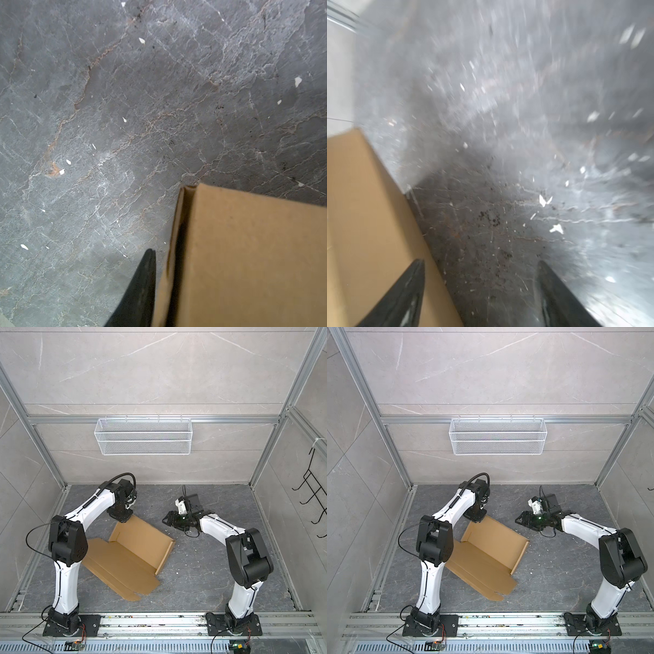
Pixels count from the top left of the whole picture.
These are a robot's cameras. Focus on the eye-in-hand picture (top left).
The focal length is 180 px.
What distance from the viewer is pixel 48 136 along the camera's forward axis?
0.176 metres

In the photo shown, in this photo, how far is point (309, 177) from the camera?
0.146 m

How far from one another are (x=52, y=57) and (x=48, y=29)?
0.018 m

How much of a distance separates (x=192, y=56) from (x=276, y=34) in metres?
0.057

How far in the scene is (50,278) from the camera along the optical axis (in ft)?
0.854

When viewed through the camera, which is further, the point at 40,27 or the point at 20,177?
the point at 20,177

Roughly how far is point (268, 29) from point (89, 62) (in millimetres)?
131

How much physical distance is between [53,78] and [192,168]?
137 millimetres

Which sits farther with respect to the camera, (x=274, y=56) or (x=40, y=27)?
(x=40, y=27)

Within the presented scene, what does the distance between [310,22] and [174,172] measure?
0.136 meters

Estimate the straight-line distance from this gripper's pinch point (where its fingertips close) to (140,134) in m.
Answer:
0.097

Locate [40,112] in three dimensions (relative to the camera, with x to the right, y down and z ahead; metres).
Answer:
(-0.111, -0.043, 0.168)

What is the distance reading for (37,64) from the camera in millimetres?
152

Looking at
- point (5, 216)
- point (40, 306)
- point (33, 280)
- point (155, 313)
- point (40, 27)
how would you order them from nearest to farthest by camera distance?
point (155, 313)
point (40, 27)
point (5, 216)
point (33, 280)
point (40, 306)

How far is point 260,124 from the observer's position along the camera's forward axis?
13.8 centimetres

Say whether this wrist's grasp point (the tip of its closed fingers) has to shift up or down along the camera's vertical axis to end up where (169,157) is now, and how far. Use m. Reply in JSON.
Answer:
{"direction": "up", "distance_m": 0.052}

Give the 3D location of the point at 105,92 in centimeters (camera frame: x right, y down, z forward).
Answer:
(-4.7, -5.5, 15.0)

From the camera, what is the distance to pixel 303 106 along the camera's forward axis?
0.128m

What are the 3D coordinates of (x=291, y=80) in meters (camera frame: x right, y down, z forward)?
(0.090, -0.055, 0.123)

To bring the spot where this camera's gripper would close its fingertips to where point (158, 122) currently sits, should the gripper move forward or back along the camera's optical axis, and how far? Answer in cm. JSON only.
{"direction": "forward", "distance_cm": 5.6}

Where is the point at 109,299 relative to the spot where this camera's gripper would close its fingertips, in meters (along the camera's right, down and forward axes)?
(-0.074, 0.123, 0.159)

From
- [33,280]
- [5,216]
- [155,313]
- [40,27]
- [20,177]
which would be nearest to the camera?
[155,313]

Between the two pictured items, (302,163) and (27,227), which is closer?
(302,163)

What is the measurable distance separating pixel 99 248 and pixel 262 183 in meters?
0.189

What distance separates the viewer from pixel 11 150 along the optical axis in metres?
0.191

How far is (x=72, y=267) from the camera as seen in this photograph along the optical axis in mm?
243

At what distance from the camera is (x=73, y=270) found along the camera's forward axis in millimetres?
245
